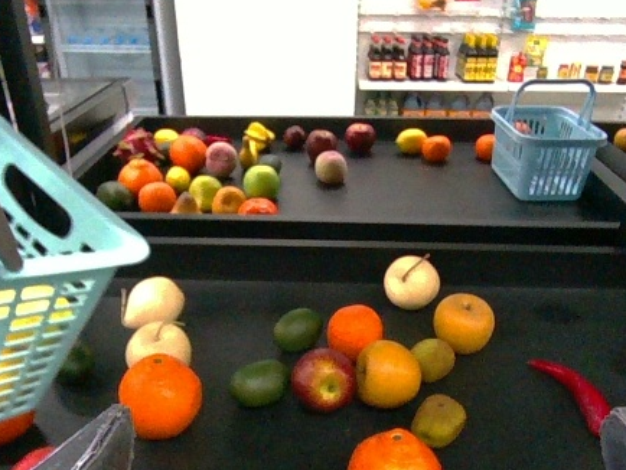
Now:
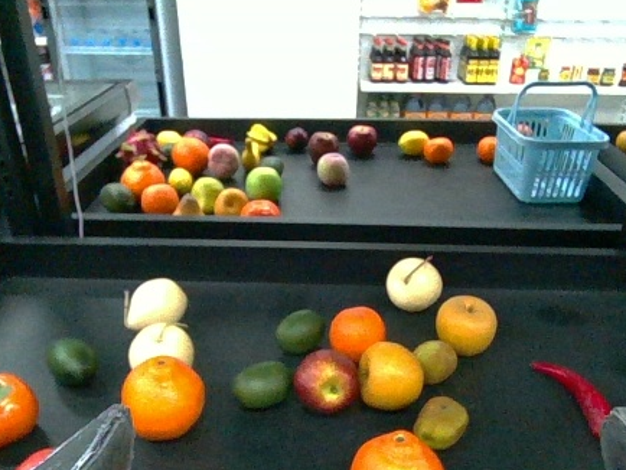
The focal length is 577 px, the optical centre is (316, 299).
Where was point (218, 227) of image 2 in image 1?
[216, 225]
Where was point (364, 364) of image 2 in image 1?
[361, 362]
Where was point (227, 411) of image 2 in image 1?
[224, 410]
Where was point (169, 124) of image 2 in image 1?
[167, 123]
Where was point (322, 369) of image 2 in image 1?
[319, 368]
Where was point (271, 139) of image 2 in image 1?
[269, 137]
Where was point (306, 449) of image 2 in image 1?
[303, 447]
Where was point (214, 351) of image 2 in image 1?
[211, 349]
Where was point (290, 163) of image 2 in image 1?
[288, 161]
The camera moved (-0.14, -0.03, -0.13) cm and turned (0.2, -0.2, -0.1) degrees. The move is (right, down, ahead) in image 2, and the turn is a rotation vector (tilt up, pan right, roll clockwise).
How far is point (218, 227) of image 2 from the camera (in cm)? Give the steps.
In image 1: (216, 225)
Lens distortion: small
With the camera's turn undone = (216, 225) rotated by (-0.2, 0.2, 0.1) degrees = (218, 227)
Shift in x = 218 - 218 = 0 px, too small to triangulate
Estimated depth: about 105.8 cm
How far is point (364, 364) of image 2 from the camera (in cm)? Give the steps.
In image 1: (361, 362)
Lens distortion: small
With the camera's turn undone = (361, 362) rotated by (-0.2, 0.2, 0.1) degrees = (363, 364)
Shift in x = 363 - 364 = -1 px, too small to triangulate
Estimated depth: about 72.2 cm
